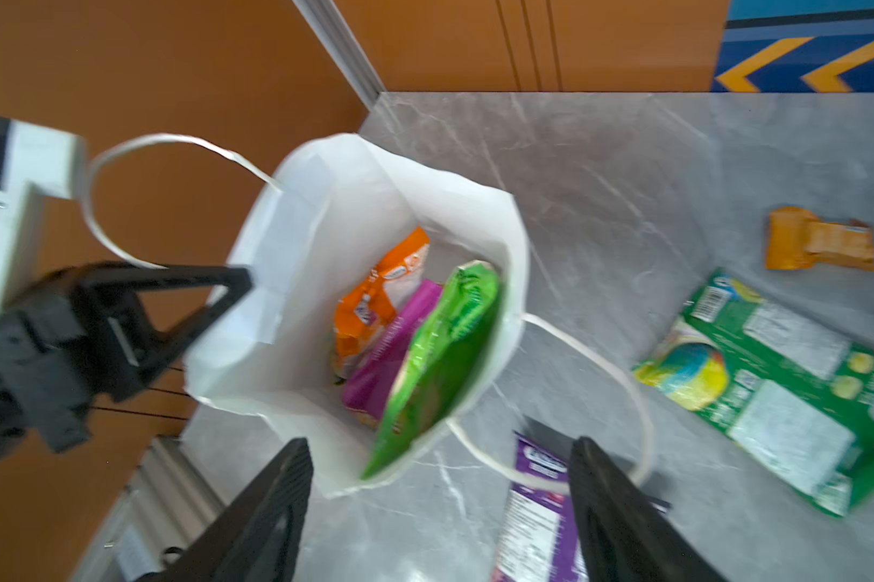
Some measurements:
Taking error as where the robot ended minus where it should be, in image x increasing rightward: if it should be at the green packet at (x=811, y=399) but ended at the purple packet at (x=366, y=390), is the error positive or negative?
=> Negative
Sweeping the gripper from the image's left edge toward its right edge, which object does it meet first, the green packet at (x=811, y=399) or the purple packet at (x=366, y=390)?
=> The purple packet
